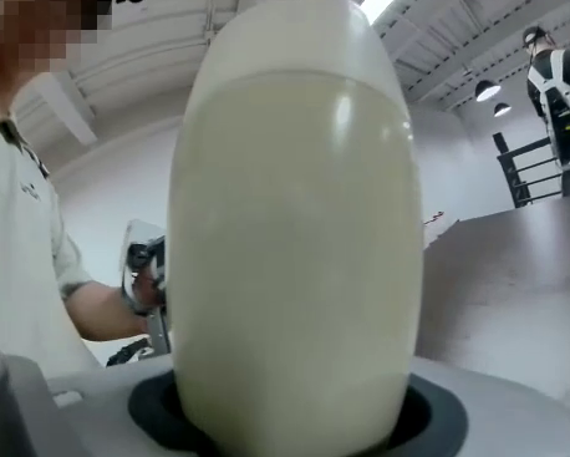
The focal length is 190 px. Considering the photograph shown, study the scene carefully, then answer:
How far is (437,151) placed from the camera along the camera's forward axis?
114.10 inches

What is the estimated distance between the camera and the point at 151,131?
1524mm

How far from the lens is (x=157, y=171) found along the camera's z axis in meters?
1.506

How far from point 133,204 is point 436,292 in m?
1.980

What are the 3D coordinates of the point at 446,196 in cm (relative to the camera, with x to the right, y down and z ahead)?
(274.9, -65.4, 265.7)

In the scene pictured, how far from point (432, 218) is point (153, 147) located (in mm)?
3569

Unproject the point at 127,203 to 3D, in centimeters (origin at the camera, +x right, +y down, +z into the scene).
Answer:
(-134.4, -25.6, 137.1)

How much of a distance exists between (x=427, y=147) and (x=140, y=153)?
4111 millimetres

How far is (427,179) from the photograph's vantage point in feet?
8.438

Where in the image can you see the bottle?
(293, 255)

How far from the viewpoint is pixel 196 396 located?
0.185 feet

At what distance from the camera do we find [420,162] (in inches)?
102.89

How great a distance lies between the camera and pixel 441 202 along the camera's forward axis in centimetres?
256.8

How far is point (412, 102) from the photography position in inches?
118.84
